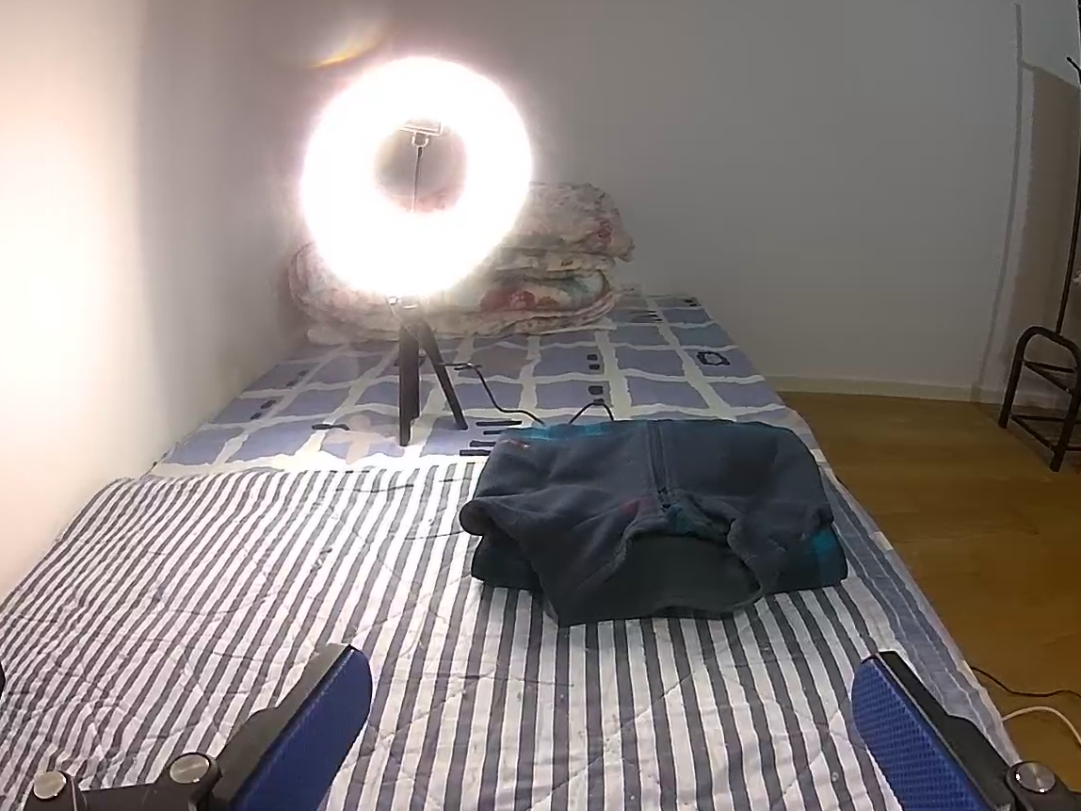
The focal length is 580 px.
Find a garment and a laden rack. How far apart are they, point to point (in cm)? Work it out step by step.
Garment: pixel (632, 519), depth ≈ 45.7 cm
Laden rack: pixel (1051, 429), depth ≈ 143.6 cm
Difference in the image plane ≈ 140.1 cm
Depth difference = 143.6 − 45.7 = 97.9 cm
Distance = √(difference in the image plane² + depth difference²) = √(140.1² + 97.9²) = 170.9 cm
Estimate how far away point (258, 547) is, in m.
0.501
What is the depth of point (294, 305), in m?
1.157
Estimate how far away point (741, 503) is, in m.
0.487
